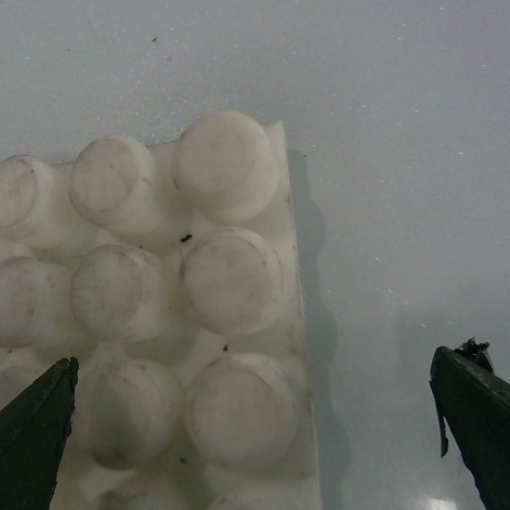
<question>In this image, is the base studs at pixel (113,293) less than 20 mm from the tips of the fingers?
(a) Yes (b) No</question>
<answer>b</answer>
